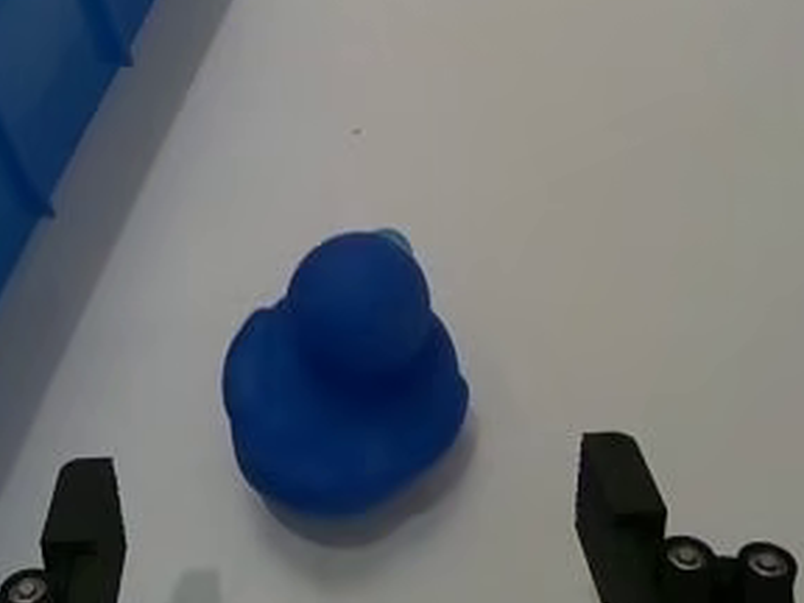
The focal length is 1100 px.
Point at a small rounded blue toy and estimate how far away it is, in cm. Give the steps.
Position in the image: (341, 383)
Endpoints: (292, 279), (386, 497)
Size in pixels = √((386 - 292)² + (497 - 279)²) = 237 px
True size ≈ 4.3 cm
Depth = focal length · true size / size in pixels = 1100 · 4.3 / 237 = 20.0 cm
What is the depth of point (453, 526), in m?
0.21
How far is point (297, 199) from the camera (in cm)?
25.6
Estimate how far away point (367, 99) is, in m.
0.27
